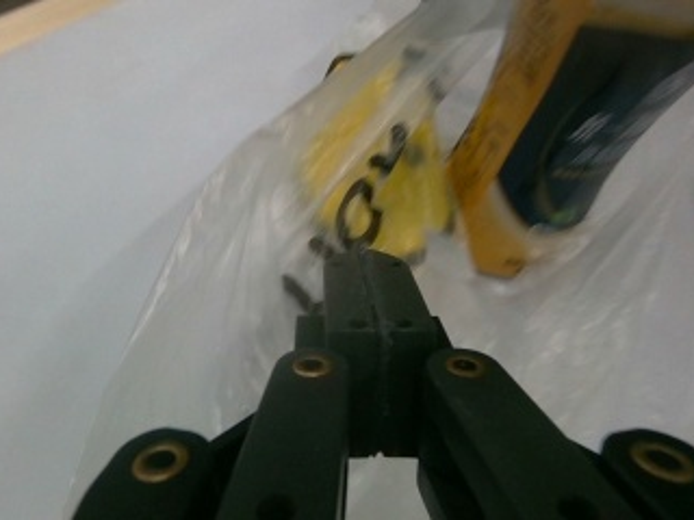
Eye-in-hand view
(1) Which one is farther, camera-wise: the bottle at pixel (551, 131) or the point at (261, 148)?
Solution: the point at (261, 148)
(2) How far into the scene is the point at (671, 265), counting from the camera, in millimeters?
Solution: 240 mm
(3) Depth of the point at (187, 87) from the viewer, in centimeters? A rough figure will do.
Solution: 27 cm
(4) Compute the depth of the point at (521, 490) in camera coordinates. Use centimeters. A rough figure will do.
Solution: 5 cm
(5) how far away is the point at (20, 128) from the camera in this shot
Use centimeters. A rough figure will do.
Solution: 24 cm
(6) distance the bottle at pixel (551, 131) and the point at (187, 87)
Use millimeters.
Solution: 207 mm
